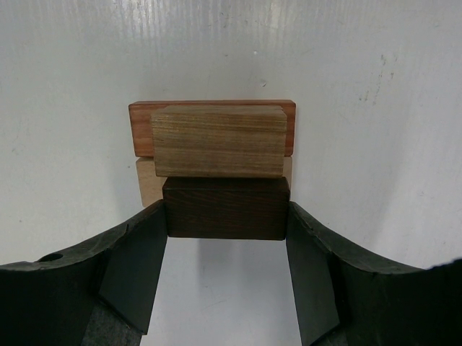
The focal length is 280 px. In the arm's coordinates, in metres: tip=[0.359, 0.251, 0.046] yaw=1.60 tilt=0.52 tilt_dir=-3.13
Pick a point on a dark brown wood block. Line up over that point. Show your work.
Dark brown wood block: pixel (220, 208)
Spot straight below the gripper: (226, 206)
Gap right in the image ≈ -0.003 m
Gap up in the image ≈ 0.004 m
Image right, in the arm's axes = (cos(yaw), sin(yaw)) = (cos(1.60), sin(1.60)) = (-0.029, 1.000)
Image up, in the arm's axes = (-sin(yaw), cos(yaw)) = (-1.000, -0.029)
Move = gap right × image right + gap up × image up = -0.003 × (-0.029, 1.000) + 0.004 × (-1.000, -0.029) = (-0.004, -0.003) m
Target = tip + move = (0.359, 0.251) + (-0.004, -0.003) = (0.355, 0.248) m
Length of the move = √((-0.004)² + (-0.003)²) = 0.005 m
Already lined up (within 0.02 m)? 0.005 < 0.02, so yes
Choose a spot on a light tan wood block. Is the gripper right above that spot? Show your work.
Light tan wood block: pixel (201, 140)
Spot straight below the gripper: (226, 206)
Gap right in the image ≈ -0.011 m
Gap up in the image ≈ 0.037 m
Image right, in the arm's axes = (cos(yaw), sin(yaw)) = (cos(1.60), sin(1.60)) = (-0.029, 1.000)
Image up, in the arm's axes = (-sin(yaw), cos(yaw)) = (-1.000, -0.029)
Move = gap right × image right + gap up × image up = -0.011 × (-0.029, 1.000) + 0.037 × (-1.000, -0.029) = (-0.037, -0.012) m
Target = tip + move = (0.359, 0.251) + (-0.037, -0.012) = (0.322, 0.239) m
Length of the move = √((-0.037)² + (-0.012)²) = 0.039 m
Lined up (within 0.02 m)? 0.039 ≥ 0.02, so no
